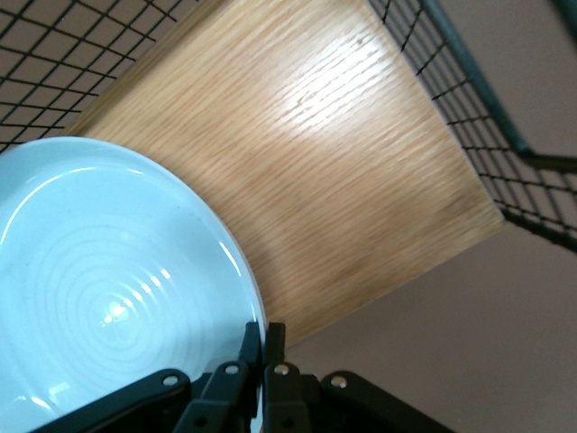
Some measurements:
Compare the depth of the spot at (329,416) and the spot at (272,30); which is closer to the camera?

The spot at (329,416).

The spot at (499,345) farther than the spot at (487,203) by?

17.0cm.

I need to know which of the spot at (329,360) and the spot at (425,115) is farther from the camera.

The spot at (329,360).

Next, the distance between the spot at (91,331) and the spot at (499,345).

33.0cm.

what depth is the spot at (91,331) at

19.4cm.

